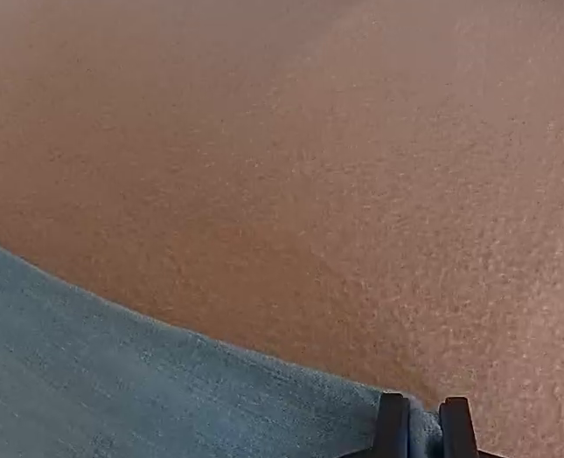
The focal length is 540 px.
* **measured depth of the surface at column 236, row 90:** 203 millimetres
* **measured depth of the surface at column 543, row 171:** 158 millimetres
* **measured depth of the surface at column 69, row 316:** 145 millimetres
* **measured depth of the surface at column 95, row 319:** 144 millimetres
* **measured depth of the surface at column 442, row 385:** 125 millimetres
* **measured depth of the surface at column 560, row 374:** 120 millimetres
